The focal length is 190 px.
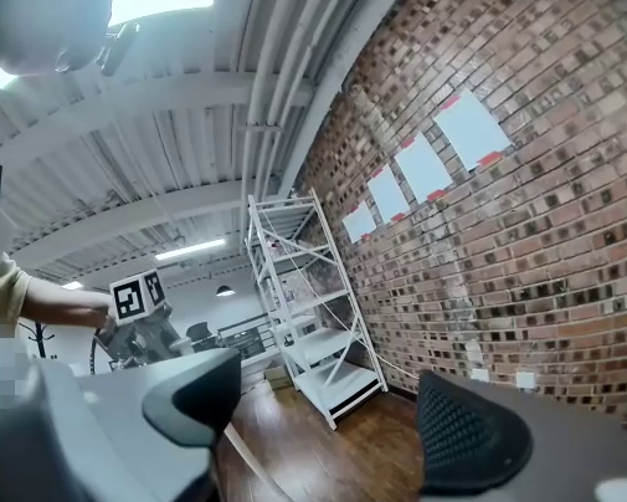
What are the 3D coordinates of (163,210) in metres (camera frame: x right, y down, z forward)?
(-1.821, -0.508, 1.947)

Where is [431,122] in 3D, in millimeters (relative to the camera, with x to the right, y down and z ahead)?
(532, -603, 688)

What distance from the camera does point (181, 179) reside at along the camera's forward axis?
7.122ft

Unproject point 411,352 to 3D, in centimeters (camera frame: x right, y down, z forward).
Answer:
(66.9, 69.0, 108.7)

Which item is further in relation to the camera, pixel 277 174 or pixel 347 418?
pixel 277 174

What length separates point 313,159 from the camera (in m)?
1.68

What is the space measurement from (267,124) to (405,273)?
1.63 metres

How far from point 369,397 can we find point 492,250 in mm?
1550

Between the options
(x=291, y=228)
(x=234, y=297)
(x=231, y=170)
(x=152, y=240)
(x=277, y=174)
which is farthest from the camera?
(x=234, y=297)

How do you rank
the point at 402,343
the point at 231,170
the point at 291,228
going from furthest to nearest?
the point at 231,170 > the point at 291,228 > the point at 402,343

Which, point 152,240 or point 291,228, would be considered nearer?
point 291,228

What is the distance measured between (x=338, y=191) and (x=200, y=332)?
6.578ft

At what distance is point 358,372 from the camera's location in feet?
5.24

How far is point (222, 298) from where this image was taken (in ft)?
16.60

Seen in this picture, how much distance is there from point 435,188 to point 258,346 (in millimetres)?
5238

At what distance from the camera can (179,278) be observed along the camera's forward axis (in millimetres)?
4650

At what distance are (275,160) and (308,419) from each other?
3018 millimetres

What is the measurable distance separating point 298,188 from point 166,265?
13.066 feet

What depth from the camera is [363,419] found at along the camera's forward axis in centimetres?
112.5

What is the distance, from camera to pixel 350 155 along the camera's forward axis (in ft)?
4.04

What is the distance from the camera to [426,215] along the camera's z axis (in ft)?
2.78

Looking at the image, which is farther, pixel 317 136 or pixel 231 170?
pixel 231 170

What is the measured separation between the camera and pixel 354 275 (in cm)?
151.2
